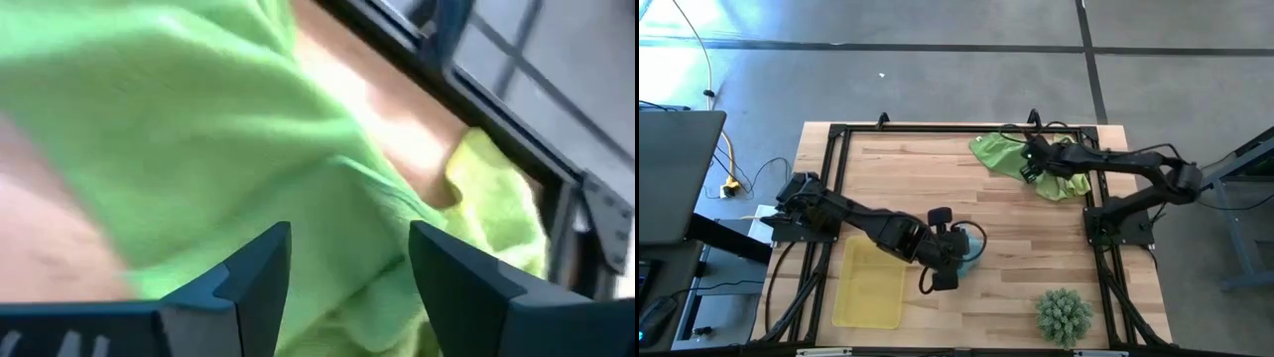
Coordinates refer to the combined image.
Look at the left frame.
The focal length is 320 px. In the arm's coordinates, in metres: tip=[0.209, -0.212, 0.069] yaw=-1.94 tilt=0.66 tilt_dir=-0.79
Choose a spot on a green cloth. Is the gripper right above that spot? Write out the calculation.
Green cloth: pixel (198, 118)
Spot straight below the gripper: (303, 242)
Offset right in the image ~ -0.058 m
Offset up in the image ~ 0.063 m
Image right, in the arm's axes = (cos(yaw), sin(yaw)) = (cos(-1.94), sin(-1.94)) = (-0.361, -0.933)
Image up, in the arm's axes = (-sin(yaw), cos(yaw)) = (0.933, -0.361)
Move = offset right * image right + offset up * image up = -0.058 * (-0.361, -0.933) + 0.063 * (0.933, -0.361) = (0.080, 0.031) m
New position = tip + move = (0.209, -0.212) + (0.080, 0.031) = (0.289, -0.181) m
Distance to move = sqrt(0.080**2 + 0.031**2) = 0.086 m
Lined up (within 0.02 m)? 0.086 >= 0.02, so no
